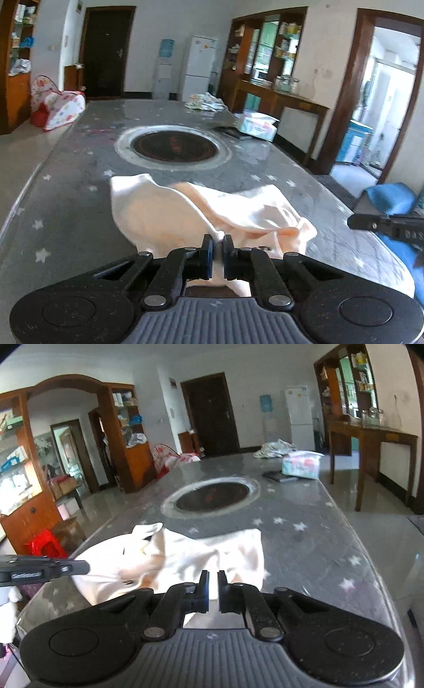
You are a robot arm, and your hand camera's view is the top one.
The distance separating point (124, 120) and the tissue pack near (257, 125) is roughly 466 millimeters.
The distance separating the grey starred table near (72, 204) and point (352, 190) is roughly 2671 millimeters.
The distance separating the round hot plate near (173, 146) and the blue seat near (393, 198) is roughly 1156 millimeters.
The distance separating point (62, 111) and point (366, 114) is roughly 4815 millimeters.
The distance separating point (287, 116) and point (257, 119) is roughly 2208 millimeters.
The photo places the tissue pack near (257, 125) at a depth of 708 millimeters.
